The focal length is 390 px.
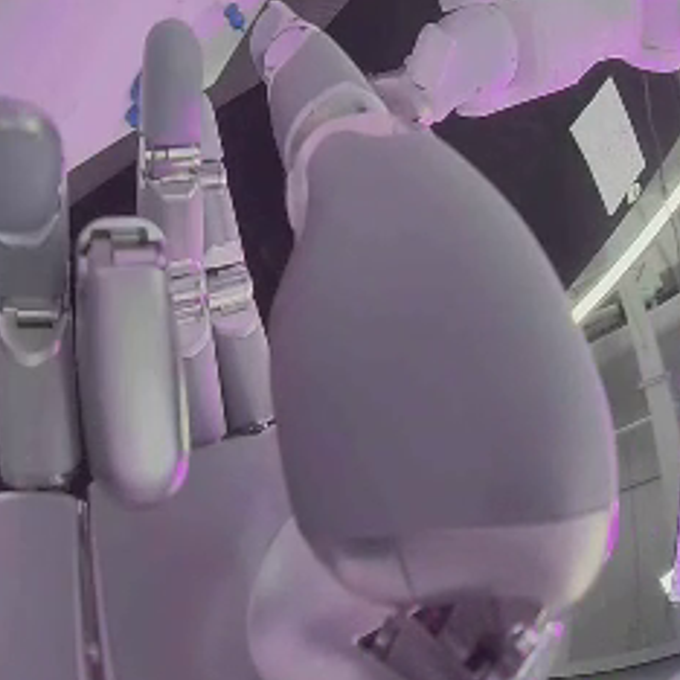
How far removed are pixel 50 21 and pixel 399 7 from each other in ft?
2.47

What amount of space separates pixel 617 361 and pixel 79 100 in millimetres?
3401

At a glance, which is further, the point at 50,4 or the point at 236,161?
the point at 236,161

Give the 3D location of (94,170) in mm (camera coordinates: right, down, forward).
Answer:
(-243, -123, 320)

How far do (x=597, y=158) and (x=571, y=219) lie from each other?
178 mm

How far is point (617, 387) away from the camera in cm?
263.6

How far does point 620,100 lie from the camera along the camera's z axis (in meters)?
0.97

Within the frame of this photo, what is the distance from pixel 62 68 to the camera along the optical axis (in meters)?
0.16

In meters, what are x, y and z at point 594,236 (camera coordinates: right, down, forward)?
(0.848, -0.219, 1.145)

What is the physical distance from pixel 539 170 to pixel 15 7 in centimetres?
123.3

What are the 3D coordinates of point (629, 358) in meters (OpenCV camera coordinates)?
(2.134, 0.245, 2.553)

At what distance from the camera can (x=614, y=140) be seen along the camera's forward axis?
1022 mm

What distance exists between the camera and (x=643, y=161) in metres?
1.06

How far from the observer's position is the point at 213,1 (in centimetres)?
24.7

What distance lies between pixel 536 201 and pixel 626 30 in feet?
2.57

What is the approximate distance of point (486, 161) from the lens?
1.03 meters

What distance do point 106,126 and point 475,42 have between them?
33.5cm

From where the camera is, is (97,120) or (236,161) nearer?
(97,120)

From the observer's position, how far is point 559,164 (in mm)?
1042

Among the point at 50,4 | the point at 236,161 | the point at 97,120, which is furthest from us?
the point at 236,161

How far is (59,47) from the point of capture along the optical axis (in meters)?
0.15

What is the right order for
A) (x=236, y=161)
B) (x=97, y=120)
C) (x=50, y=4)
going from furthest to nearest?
(x=236, y=161)
(x=97, y=120)
(x=50, y=4)

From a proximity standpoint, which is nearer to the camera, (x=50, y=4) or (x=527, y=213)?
(x=50, y=4)
